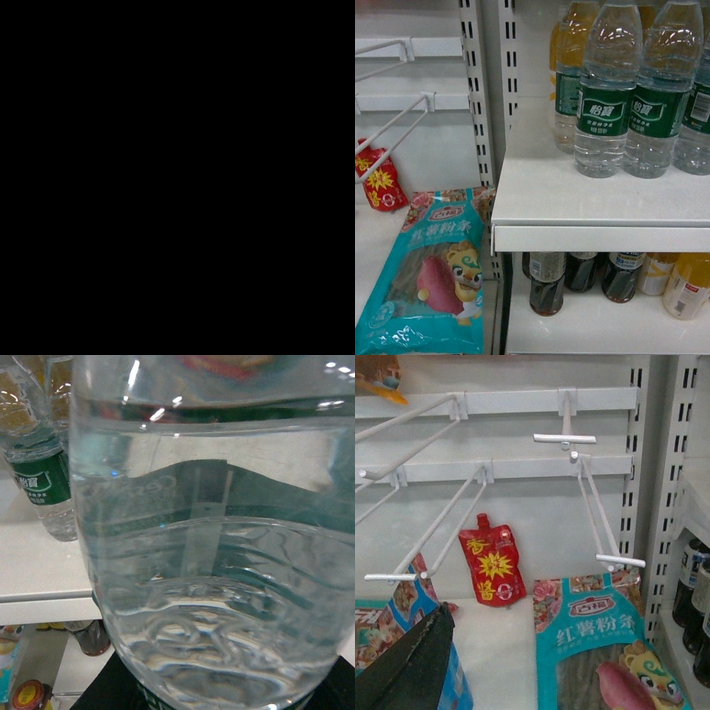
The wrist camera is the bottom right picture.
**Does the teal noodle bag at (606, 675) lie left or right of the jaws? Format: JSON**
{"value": "right"}

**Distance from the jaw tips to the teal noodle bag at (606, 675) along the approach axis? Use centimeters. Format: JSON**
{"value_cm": 24.6}

